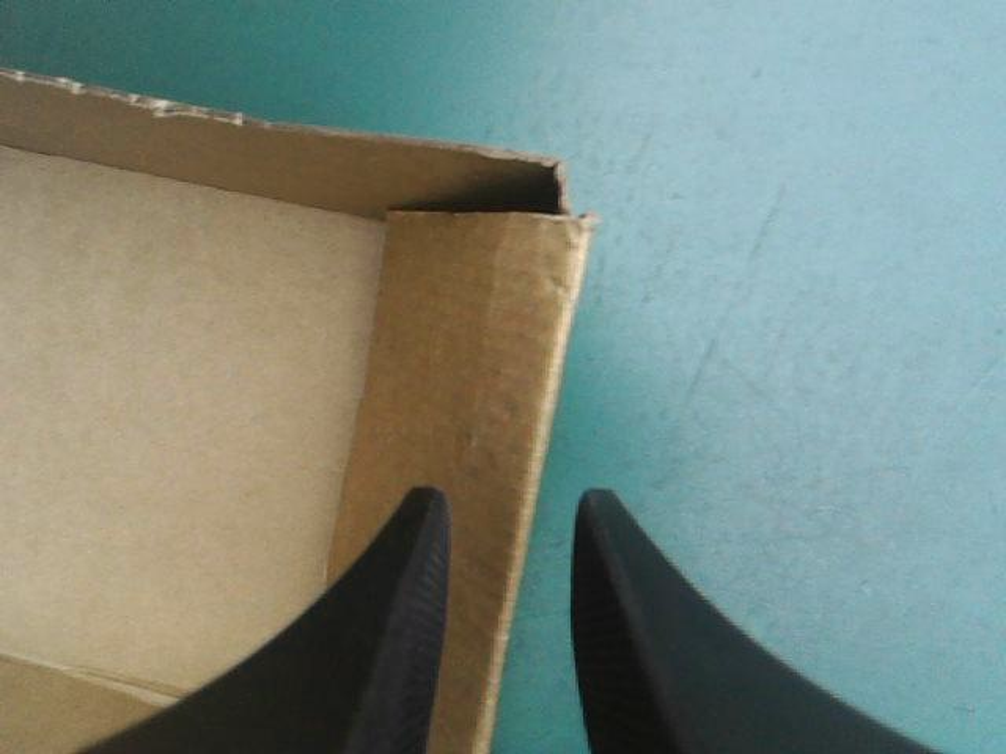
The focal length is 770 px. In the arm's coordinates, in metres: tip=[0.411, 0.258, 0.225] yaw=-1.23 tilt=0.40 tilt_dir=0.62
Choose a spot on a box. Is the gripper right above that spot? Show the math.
Box: at (271, 325)
Spot straight below the gripper: (550, 450)
Offset right in the picture ≈ -0.088 m
Offset up in the picture ≈ 0.038 m
Picture right, in the arm's axes = (cos(yaw), sin(yaw)) = (cos(-1.23), sin(-1.23)) = (0.334, -0.942)
Picture up, in the arm's axes = (-sin(yaw), cos(yaw)) = (0.942, 0.334)
Move = offset right * picture right + offset up * picture up = -0.088 * (0.334, -0.942) + 0.038 * (0.942, 0.334) = (0.006, 0.096) m
Target = tip + move = (0.411, 0.258) + (0.006, 0.096) = (0.417, 0.354) m
Distance to move = sqrt(0.006^2 + 0.096^2) = 0.096 m
Lined up (within 0.02 m)? 0.096 >= 0.02, so no
